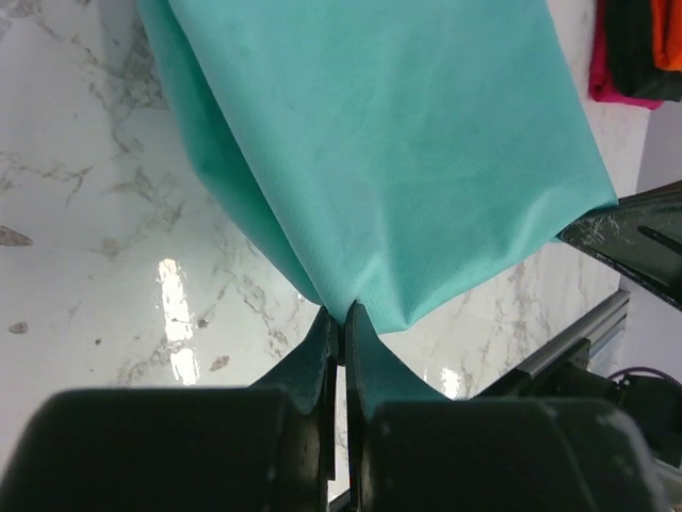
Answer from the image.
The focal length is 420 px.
What's the 3D distance point (38, 134) to point (598, 34)? 19.6 inches
Tell which is farther away: point (458, 72) or point (237, 99). Point (458, 72)
For this image, is point (149, 238) less than 3 inches away from the camera? Write 1 for yes and 0 for no. 0
Does point (84, 51) lie farther from the camera than point (644, 395)? Write 1 for yes and 0 for no. 0
Tell me the distance between the camera and point (38, 134). 5.7 inches
Find the depth of point (598, 34). 16.7 inches
